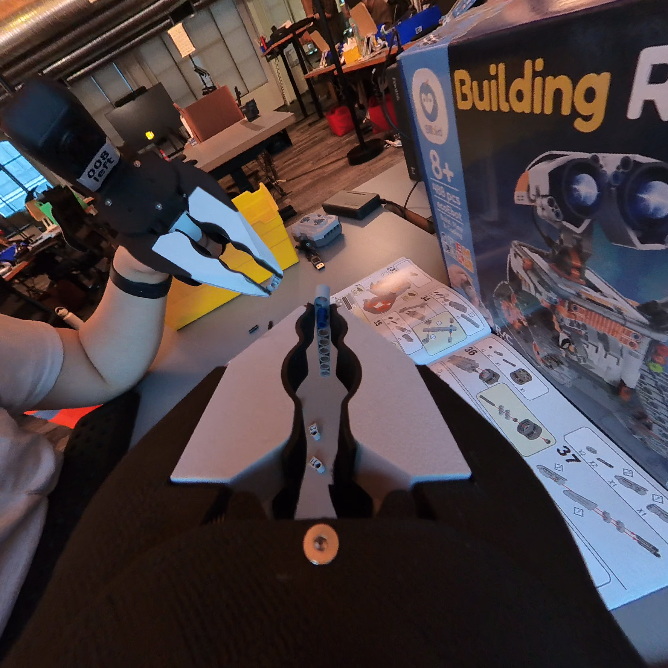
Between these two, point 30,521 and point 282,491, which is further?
point 30,521

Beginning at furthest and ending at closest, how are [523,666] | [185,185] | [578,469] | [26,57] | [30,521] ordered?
1. [26,57]
2. [30,521]
3. [185,185]
4. [578,469]
5. [523,666]

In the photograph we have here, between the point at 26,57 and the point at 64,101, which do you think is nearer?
the point at 64,101

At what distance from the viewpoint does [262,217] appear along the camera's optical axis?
2.131 feet

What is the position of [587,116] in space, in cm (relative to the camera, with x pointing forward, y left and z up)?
(11.0, -9.0, 7.8)

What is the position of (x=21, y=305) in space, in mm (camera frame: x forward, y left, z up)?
(2120, 2245, 206)

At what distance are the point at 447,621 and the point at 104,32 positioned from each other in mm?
7356

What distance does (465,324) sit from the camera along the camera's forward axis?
0.295 metres

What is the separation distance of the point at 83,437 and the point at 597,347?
547mm

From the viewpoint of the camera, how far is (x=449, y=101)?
174 mm

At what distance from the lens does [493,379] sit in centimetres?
25.6

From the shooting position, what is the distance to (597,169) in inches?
4.59

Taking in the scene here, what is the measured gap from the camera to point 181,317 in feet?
1.759

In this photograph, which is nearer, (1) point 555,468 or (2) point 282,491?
(1) point 555,468

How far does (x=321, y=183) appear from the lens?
10.187 feet

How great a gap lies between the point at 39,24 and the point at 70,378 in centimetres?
666.4

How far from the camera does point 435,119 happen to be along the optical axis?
0.195 m

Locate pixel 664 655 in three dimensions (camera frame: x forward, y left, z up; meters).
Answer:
(0.144, -0.152, -0.148)

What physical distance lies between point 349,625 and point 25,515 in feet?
1.433

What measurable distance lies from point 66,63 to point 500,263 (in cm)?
738.2

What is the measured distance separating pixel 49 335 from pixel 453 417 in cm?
49.2

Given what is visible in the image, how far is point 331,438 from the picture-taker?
0.935 ft

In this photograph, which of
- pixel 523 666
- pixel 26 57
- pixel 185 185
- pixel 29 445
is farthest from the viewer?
pixel 26 57
